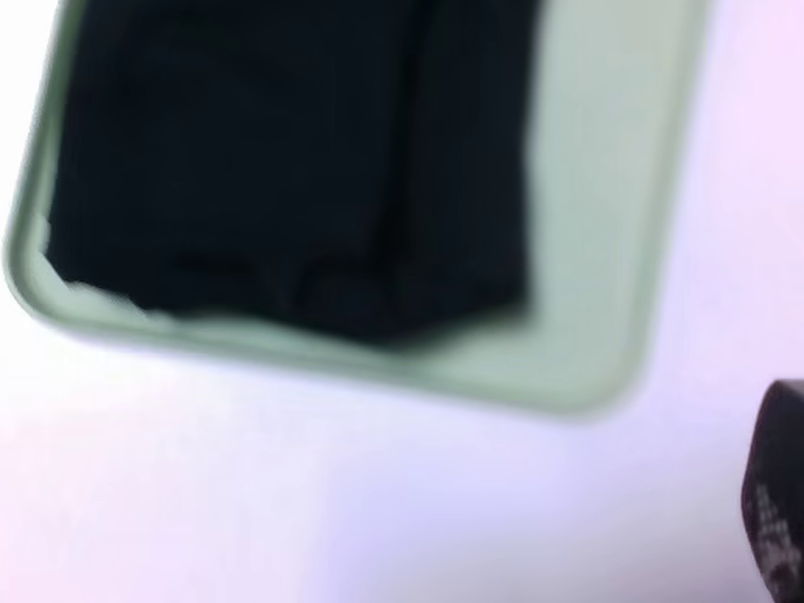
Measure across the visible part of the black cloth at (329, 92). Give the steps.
Real size: about 18.6 cm
Edges: (72, 78), (525, 103)
Apparent size = sqrt((525 - 72)^2 + (103 - 78)^2) = 454 px
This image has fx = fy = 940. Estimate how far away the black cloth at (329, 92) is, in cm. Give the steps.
Distance = focal length * real size / apparent size = 940 * 18.6 / 454 = 38.5 cm
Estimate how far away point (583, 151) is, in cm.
40.5
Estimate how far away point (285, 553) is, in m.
0.390
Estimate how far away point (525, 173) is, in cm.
40.1
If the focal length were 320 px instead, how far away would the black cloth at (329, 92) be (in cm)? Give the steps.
Distance = focal length * real size / apparent size = 320 * 18.6 / 454 = 13.1 cm
